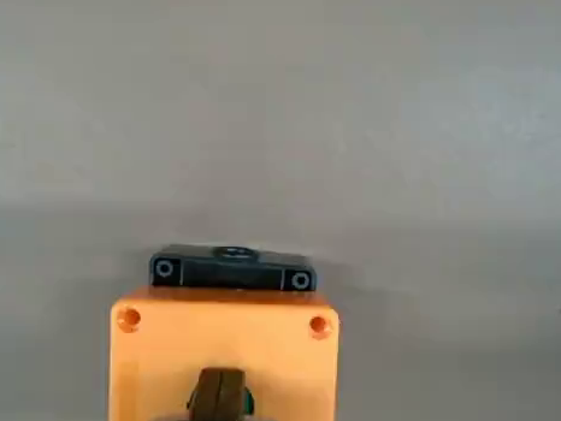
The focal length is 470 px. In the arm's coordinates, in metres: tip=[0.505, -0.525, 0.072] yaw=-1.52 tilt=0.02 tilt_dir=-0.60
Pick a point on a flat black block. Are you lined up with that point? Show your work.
Flat black block: at (231, 270)
Going straight down, the gripper lands at: (233, 330)
Offset right in the picture ~ 0.002 m
Offset up in the picture ~ 0.035 m
Picture right, in the arm's axes = (cos(yaw), sin(yaw)) = (cos(-1.52), sin(-1.52)) = (0.051, -0.999)
Picture up, in the arm's axes = (-sin(yaw), cos(yaw)) = (0.999, 0.051)
Move = offset right * picture right + offset up * picture up = 0.002 * (0.051, -0.999) + 0.035 * (0.999, 0.051) = (0.035, 0.000) m
Goal = tip + move = (0.505, -0.525) + (0.035, 0.000) = (0.540, -0.525) m
Length of the move = sqrt(0.035**2 + 0.000**2) = 0.035 m
Lined up (within 0.02 m)? 0.035 >= 0.02, so no
